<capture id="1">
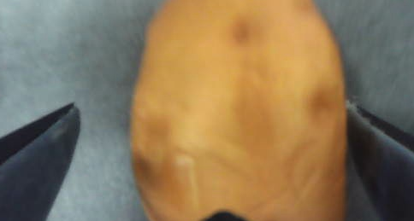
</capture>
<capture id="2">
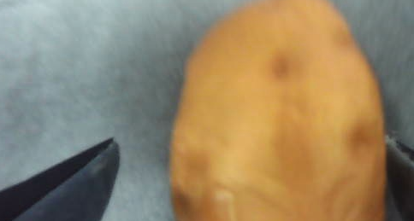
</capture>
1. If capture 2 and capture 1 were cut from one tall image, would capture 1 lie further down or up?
down
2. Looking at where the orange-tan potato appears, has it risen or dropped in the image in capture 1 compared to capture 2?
risen
